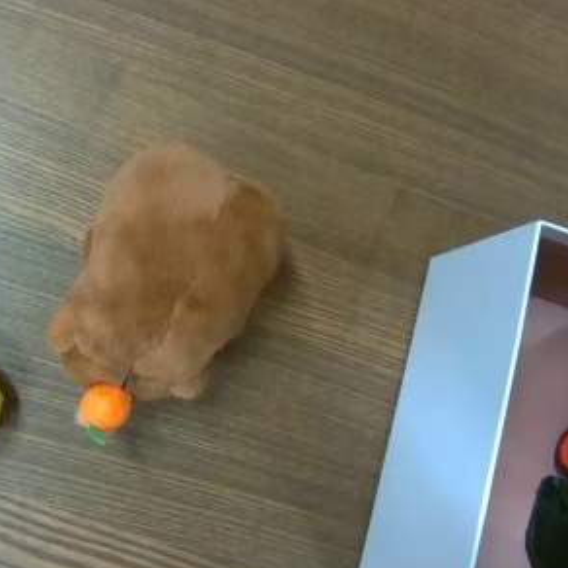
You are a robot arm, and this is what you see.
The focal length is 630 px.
### width of the brown plush bear, in inches?
About 2.9 inches

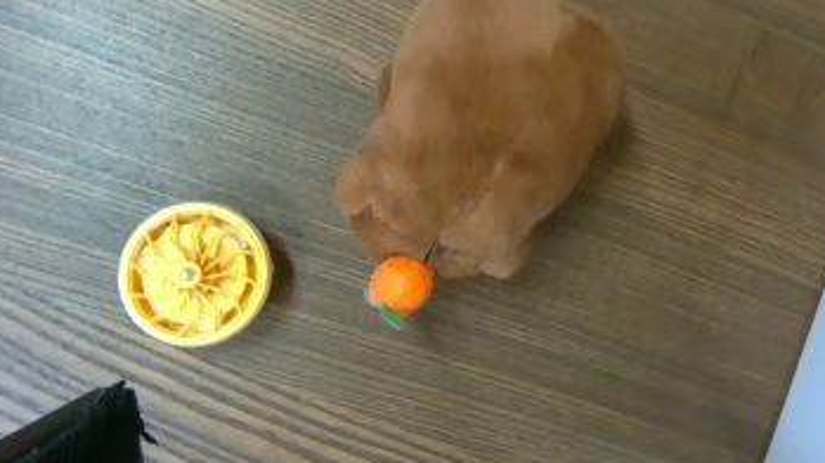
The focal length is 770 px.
### width of the yellow ribbed toy, in inches?
About 2.0 inches

